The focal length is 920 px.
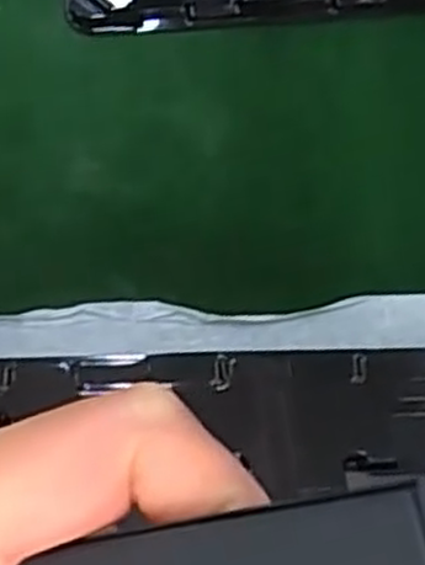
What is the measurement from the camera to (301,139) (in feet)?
1.171

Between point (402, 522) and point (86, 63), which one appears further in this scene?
point (86, 63)

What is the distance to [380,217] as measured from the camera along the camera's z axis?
0.348 meters

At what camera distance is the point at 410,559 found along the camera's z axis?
130mm

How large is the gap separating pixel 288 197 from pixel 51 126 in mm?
96

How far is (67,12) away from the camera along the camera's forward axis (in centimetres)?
36.5

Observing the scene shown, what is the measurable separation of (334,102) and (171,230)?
0.084 m

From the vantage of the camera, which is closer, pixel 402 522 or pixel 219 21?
pixel 402 522

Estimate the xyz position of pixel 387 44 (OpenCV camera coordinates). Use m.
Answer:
(0.071, -0.097, 0.371)

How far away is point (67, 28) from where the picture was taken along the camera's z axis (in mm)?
366

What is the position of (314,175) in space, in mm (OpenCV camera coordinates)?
(39, -42, 354)

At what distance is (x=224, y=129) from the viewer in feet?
1.168

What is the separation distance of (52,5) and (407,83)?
0.148 metres

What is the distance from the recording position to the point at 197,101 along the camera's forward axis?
1.165 feet

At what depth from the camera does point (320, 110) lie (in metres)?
0.361

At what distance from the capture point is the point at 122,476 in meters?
0.145

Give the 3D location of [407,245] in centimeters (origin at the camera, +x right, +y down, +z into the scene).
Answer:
(7.2, -1.4, 34.4)

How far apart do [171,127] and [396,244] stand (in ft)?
0.313

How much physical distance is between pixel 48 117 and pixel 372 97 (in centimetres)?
12.9

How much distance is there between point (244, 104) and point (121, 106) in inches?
1.92

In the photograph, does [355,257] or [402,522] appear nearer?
[402,522]
